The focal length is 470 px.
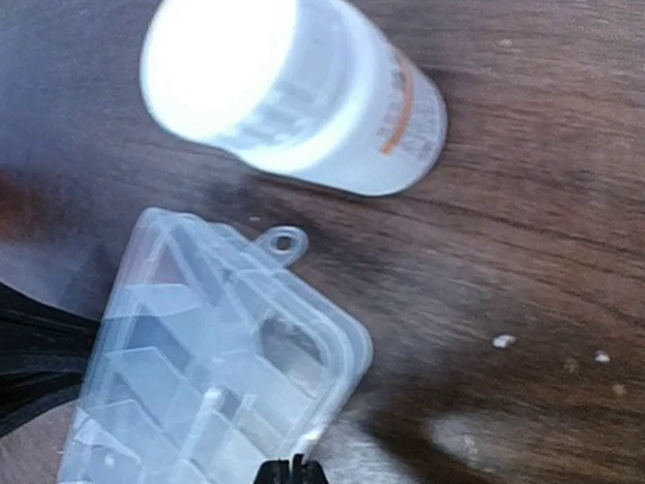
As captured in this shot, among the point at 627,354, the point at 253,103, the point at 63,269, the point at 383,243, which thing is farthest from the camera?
the point at 63,269

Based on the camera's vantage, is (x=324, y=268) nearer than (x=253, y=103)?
No

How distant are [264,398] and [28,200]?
0.165 meters

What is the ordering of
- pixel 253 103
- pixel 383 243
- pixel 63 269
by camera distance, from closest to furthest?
1. pixel 253 103
2. pixel 383 243
3. pixel 63 269

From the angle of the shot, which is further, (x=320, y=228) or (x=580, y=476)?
(x=320, y=228)

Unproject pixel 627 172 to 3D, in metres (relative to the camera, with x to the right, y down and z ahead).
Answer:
(0.062, -0.013, 0.082)

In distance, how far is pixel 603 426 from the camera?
0.082 meters

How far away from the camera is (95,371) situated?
0.136 meters

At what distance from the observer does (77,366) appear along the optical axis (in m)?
0.131

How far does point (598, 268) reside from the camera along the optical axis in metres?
0.085

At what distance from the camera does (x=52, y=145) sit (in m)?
0.189

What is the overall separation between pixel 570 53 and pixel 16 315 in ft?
0.533

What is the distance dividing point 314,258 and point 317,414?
3.9cm

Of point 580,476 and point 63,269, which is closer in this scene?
point 580,476

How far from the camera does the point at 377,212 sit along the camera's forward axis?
0.110m

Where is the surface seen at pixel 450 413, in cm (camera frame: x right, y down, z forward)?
(2.9, 3.8, 9.9)

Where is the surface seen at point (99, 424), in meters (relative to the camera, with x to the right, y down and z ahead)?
(-0.075, 0.063, 0.141)

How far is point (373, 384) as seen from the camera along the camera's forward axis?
10.9cm

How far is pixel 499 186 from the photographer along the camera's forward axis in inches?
3.76

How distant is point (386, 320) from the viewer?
10.8 cm

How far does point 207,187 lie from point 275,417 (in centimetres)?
6.9

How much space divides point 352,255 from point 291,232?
1.8cm

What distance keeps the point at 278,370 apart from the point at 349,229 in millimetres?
39
